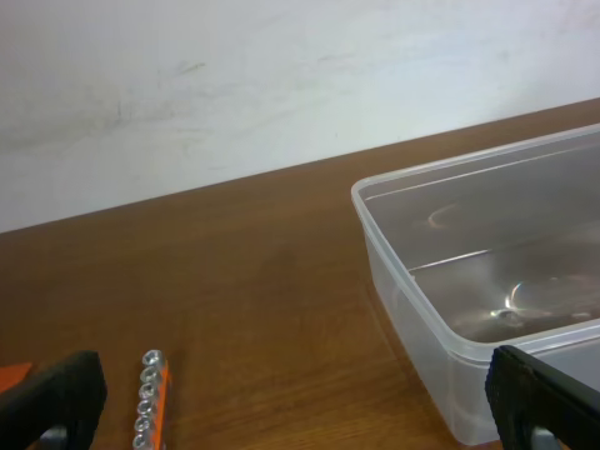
Determine the left-right offset of the container seen at (531,233) from the fingertips. I need it in centimetres. Roughly is fine. Positive means right.
22

Along the approach direction, how far is the container seen at (531,233) past the fingertips? I need it in centimetres. Roughly is fine.
26

